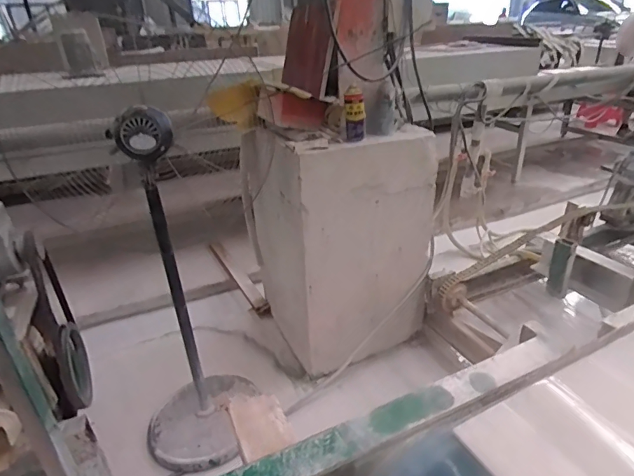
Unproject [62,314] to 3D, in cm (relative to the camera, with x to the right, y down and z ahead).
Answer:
(-62.4, 18.7, 109.0)

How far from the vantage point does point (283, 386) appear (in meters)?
1.73

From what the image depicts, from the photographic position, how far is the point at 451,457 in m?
0.58

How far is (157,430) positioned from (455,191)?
1878mm

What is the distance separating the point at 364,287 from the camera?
1.59m

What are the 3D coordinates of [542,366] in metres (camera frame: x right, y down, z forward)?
(0.410, 0.234, 0.752)

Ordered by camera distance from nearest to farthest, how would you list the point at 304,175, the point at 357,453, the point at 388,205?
the point at 357,453
the point at 304,175
the point at 388,205

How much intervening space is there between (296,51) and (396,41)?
38.1 centimetres

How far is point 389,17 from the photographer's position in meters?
1.40

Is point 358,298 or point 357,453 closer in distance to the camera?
point 357,453

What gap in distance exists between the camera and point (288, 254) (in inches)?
69.27

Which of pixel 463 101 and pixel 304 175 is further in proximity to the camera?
pixel 463 101

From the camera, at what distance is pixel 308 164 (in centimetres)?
132.1

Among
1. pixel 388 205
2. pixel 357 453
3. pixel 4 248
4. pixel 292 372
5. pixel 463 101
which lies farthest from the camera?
pixel 463 101

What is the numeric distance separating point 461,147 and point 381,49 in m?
0.97

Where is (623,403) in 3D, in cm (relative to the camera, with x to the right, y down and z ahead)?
(48.2, 26.0, 64.2)

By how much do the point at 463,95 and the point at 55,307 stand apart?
184.6cm

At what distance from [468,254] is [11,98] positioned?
230.2 centimetres

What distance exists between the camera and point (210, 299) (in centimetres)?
222.4

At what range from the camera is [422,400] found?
2.290 feet

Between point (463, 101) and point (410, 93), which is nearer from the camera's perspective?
point (410, 93)

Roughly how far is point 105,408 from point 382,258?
118.4cm

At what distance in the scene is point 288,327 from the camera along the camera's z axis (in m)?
1.88
